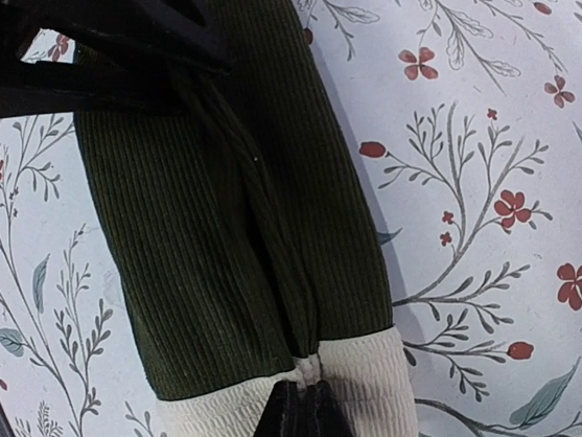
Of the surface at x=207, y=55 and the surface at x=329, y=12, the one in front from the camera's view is the surface at x=207, y=55.
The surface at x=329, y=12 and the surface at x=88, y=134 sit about 10.0 cm from each other.
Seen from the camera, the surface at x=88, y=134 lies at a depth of 11.1 cm.
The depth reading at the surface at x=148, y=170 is 10.5 cm.
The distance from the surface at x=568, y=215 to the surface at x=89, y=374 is 19.5 cm.
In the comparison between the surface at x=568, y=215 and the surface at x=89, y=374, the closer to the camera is the surface at x=568, y=215.
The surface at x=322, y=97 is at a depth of 10.5 cm.
